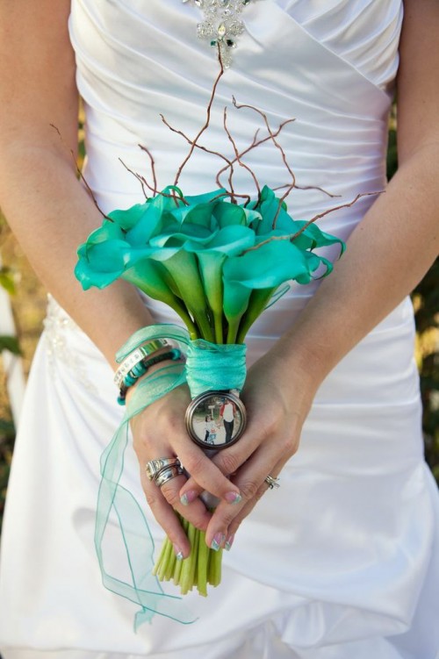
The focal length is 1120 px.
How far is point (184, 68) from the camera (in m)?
1.09
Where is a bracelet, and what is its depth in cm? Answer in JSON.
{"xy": [144, 369], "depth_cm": 100.8}
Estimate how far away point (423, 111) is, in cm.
114.3
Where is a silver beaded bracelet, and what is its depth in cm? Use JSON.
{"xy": [140, 357], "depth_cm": 100.5}
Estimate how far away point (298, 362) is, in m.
1.02
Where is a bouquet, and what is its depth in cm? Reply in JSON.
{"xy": [207, 285], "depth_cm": 90.7}
